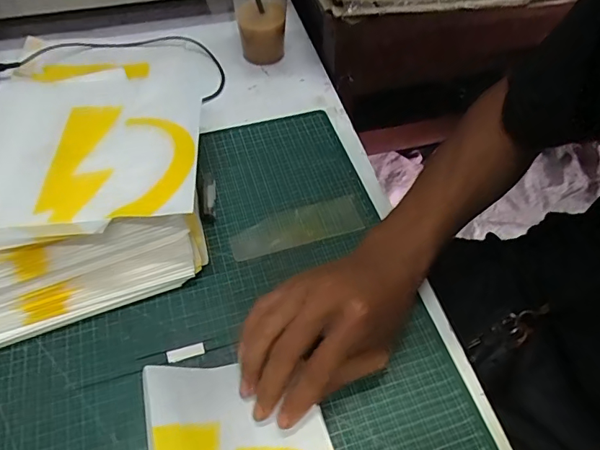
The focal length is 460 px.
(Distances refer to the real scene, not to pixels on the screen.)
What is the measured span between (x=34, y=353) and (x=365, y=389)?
9.95 inches

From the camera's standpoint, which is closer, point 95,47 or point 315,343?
point 315,343

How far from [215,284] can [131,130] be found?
150 millimetres

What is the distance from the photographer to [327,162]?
47.7cm

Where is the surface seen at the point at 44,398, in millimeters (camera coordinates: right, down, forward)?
(-185, 125, 339)

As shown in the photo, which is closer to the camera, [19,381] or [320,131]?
[19,381]

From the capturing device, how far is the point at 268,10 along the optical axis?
1.826ft

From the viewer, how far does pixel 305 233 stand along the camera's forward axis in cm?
42.2

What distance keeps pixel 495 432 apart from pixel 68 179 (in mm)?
368

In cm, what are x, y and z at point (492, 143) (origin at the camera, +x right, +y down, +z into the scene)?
(17.3, -7.4, 41.2)

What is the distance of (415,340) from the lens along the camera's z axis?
0.362m

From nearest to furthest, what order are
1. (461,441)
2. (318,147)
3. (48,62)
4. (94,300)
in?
(461,441) → (94,300) → (318,147) → (48,62)

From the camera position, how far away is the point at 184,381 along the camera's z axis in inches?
12.03

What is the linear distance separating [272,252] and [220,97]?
222 millimetres

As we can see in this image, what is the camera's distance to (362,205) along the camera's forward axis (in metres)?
0.444

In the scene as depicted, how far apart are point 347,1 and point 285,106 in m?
0.128

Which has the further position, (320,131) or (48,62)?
(48,62)

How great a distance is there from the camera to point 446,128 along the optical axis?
109.7 cm

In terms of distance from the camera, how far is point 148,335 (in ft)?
1.198

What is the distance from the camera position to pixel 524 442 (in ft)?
1.341

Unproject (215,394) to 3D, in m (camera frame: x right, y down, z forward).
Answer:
(-0.056, 0.113, 0.310)

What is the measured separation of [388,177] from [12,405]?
43.54 inches

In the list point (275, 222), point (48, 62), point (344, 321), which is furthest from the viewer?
point (48, 62)
